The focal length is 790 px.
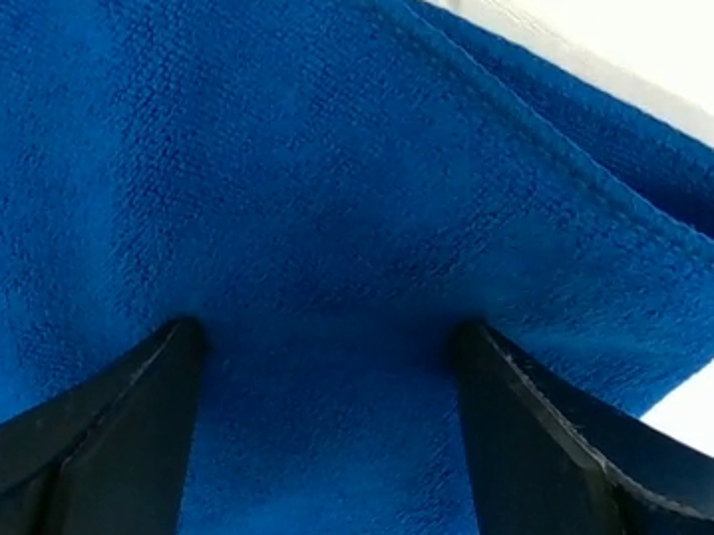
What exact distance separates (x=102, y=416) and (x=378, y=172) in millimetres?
60

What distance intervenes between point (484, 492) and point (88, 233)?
0.079 meters

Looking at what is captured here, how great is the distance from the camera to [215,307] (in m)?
0.142

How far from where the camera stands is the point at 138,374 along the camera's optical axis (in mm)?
109

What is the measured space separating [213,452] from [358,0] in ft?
0.301

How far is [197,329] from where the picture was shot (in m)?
0.142

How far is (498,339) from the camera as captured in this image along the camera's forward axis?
0.130m

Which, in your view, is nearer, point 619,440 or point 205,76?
point 619,440

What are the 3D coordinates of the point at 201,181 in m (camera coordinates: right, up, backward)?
(-0.026, 0.014, -0.131)

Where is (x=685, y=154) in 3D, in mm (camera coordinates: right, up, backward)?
(54, 19, -129)

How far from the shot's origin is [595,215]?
12.9 centimetres

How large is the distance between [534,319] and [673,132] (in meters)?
0.039

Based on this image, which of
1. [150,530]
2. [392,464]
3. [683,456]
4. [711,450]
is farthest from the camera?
[711,450]

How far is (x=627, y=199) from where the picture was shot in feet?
0.417

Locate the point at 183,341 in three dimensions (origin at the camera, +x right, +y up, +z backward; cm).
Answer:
(-3.0, -1.2, -13.3)

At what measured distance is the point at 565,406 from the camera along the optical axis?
3.89 inches

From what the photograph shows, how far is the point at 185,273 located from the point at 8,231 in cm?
3.3

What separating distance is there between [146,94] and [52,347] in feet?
0.179

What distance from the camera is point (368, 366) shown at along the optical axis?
0.484ft

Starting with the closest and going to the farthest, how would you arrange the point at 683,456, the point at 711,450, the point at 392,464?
the point at 683,456, the point at 392,464, the point at 711,450

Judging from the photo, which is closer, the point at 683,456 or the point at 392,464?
the point at 683,456

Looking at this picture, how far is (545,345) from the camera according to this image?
14.2cm

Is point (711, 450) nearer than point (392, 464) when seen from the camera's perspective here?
No
